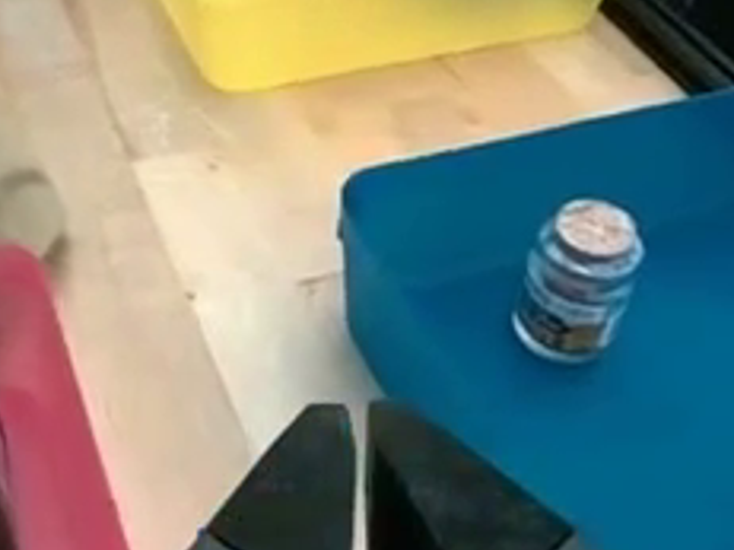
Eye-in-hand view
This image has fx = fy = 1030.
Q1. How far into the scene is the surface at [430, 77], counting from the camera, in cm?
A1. about 55.7 cm

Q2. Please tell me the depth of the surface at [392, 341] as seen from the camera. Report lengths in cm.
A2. about 37.9 cm

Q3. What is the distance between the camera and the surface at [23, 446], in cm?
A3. about 36.6 cm

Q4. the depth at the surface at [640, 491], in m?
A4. about 0.392 m

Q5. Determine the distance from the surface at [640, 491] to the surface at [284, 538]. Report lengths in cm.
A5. about 34.2 cm

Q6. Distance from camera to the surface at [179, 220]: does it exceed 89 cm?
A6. no

